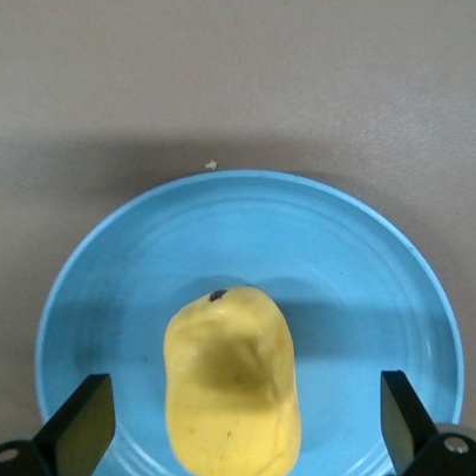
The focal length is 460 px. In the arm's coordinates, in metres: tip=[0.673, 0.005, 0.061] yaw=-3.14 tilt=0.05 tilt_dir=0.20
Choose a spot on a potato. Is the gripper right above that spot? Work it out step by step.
Potato: at (231, 402)
Spot straight below the gripper: (252, 358)
Offset right in the image: about -0.008 m
Offset up in the image: about -0.017 m
Image right, in the arm's axes = (cos(yaw), sin(yaw)) = (cos(-3.14), sin(-3.14)) = (-1.000, -0.002)
Image up, in the arm's axes = (-sin(yaw), cos(yaw)) = (0.002, -1.000)
Move = offset right * image right + offset up * image up = -0.008 * (-1.000, -0.002) + (-0.017) * (0.002, -1.000) = (0.008, 0.017) m
New position = tip + move = (0.673, 0.005) + (0.008, 0.017) = (0.681, 0.022) m
Distance to move = sqrt(0.008^2 + 0.017^2) = 0.019 m
Lined up (within 0.02 m)? 0.019 < 0.02, so yes
